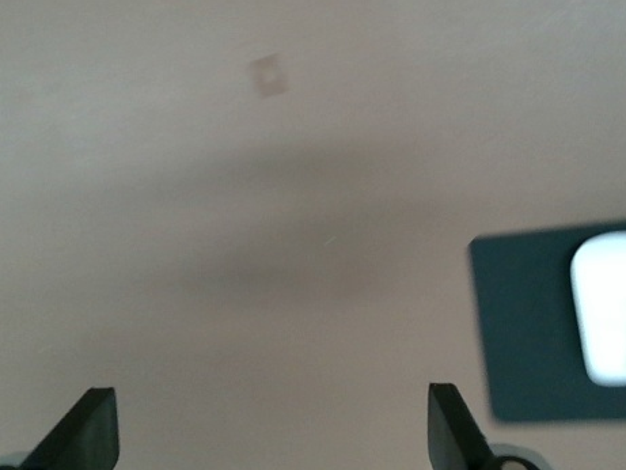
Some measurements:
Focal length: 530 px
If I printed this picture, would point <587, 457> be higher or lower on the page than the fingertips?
lower

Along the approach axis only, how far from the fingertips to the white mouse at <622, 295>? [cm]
19.2 centimeters

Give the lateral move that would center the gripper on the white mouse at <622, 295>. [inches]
8.9 inches to the right

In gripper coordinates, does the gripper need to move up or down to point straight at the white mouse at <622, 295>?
down

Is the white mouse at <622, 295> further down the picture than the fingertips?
no

